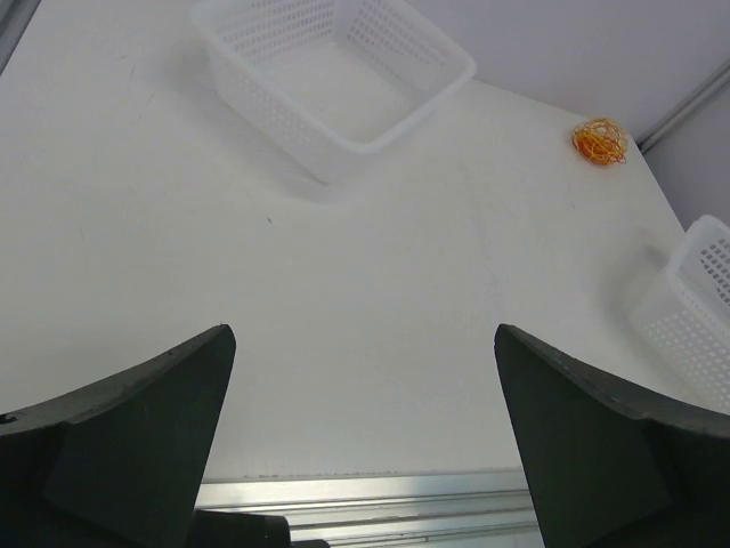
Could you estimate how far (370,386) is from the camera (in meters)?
0.459

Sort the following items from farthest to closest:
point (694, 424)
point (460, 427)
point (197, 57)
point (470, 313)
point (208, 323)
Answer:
1. point (197, 57)
2. point (470, 313)
3. point (460, 427)
4. point (208, 323)
5. point (694, 424)

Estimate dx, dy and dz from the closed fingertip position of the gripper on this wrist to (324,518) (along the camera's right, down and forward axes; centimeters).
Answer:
(-2.0, 18.3, 23.8)

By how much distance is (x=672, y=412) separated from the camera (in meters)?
0.075

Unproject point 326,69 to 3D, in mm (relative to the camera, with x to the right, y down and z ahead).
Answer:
(-35, -339, 691)

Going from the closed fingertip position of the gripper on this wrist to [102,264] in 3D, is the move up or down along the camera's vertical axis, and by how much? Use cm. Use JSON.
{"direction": "up", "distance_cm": 4.0}

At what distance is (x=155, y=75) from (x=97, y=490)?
62.4 cm

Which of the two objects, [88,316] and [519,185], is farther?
[519,185]

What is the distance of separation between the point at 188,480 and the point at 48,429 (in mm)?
55

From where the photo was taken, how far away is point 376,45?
711mm

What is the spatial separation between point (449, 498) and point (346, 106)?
536 mm

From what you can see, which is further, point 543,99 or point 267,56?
point 543,99

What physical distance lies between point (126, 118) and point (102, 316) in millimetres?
259

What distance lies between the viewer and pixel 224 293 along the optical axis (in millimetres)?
457

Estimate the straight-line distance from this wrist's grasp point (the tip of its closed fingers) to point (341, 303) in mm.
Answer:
347

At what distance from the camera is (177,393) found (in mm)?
108

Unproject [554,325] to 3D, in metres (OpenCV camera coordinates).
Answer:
(0.275, 0.052, 0.591)

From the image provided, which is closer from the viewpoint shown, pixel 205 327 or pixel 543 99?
pixel 205 327

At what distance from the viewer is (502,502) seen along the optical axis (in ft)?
1.461

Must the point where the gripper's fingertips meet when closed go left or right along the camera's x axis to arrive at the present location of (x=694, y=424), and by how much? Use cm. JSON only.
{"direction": "right", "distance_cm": 5.5}

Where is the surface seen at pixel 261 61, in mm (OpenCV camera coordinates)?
(-123, -320, 630)

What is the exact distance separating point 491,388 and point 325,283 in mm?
223

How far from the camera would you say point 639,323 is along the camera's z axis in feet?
2.074

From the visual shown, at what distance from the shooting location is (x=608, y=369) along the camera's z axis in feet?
1.929

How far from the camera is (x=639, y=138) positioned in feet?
3.366

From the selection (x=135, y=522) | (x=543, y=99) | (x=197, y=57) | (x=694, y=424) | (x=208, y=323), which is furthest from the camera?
(x=543, y=99)

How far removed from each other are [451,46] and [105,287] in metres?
0.574
